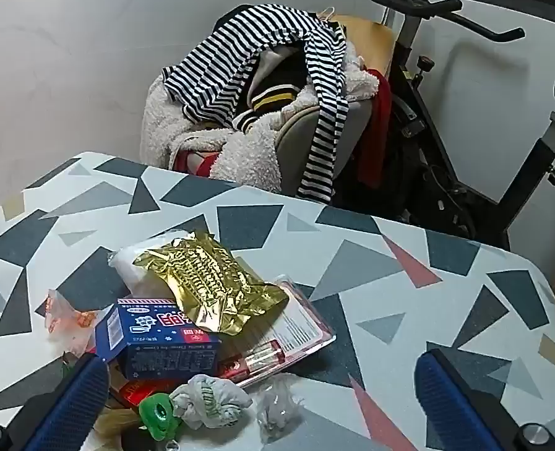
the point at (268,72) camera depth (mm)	885
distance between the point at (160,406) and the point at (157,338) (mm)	58
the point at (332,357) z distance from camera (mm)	383
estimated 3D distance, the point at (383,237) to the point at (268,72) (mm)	526
